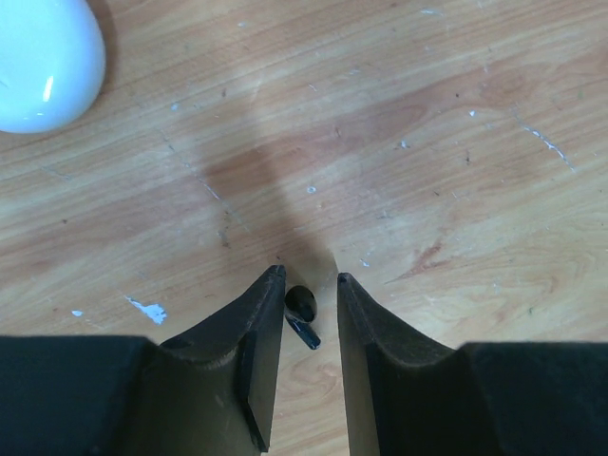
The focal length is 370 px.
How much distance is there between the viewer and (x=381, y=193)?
0.486 ft

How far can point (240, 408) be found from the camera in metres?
0.068

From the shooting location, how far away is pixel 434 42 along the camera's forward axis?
13.3 cm

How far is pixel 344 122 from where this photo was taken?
0.449 feet

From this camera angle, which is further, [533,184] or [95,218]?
[533,184]

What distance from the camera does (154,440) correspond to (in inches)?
1.56

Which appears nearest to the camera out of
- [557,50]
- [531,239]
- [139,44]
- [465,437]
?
[465,437]

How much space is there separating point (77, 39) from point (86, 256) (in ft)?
0.247

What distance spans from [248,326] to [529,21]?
0.146 meters

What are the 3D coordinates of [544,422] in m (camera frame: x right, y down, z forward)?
(0.019, 0.015, 0.030)

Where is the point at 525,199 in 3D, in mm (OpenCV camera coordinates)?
(93, -14, 159)

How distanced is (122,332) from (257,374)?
0.302 feet

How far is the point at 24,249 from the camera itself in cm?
13.4

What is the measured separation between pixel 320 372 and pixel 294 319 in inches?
1.38

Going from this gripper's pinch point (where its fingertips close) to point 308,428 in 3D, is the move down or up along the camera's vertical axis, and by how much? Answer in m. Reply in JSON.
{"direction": "down", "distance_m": 0.079}

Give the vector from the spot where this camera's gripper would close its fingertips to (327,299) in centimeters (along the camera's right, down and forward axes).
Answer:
(0.8, 1.1, 1.1)

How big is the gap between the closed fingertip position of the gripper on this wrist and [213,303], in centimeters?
4.1

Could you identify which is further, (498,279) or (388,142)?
(498,279)

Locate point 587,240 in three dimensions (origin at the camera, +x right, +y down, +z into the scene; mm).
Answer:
(130, 4, 171)

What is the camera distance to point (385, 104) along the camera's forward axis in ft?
0.450

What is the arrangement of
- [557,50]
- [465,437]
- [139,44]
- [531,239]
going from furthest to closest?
[531,239]
[557,50]
[139,44]
[465,437]

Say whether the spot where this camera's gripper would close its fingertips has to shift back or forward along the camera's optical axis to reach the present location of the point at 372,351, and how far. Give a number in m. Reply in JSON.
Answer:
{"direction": "back", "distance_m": 0.079}

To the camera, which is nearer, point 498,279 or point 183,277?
point 183,277

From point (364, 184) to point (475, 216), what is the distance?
0.052m

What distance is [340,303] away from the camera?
126 mm

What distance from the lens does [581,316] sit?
0.186 metres
